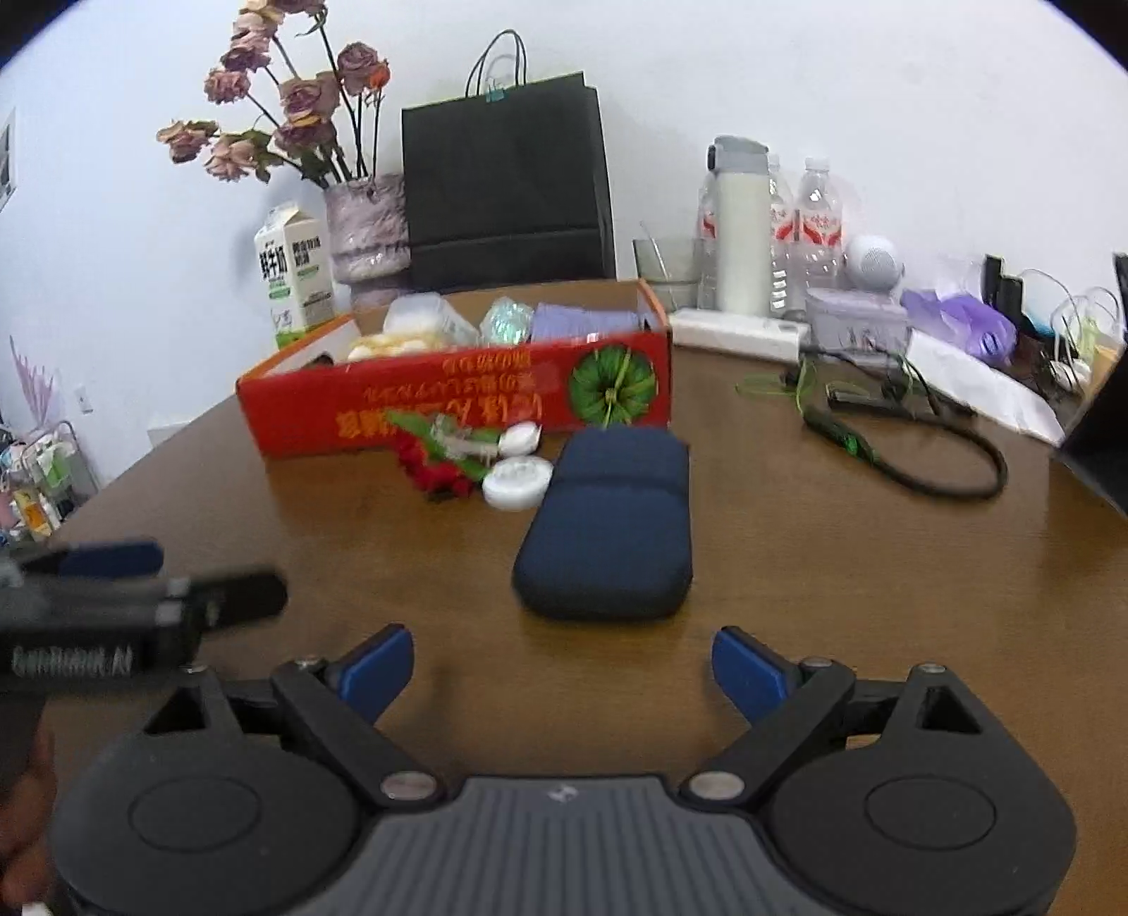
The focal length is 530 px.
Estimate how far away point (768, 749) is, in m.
0.063
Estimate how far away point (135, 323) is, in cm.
89.6
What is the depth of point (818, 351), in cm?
44.7
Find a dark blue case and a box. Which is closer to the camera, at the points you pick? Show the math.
Dark blue case: pixel (608, 548), depth ≈ 21.3 cm
Box: pixel (303, 405), depth ≈ 35.0 cm
Comparison: 21.3 < 35.0
Closer to the camera: dark blue case
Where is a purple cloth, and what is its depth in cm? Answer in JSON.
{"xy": [554, 323], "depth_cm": 46.5}
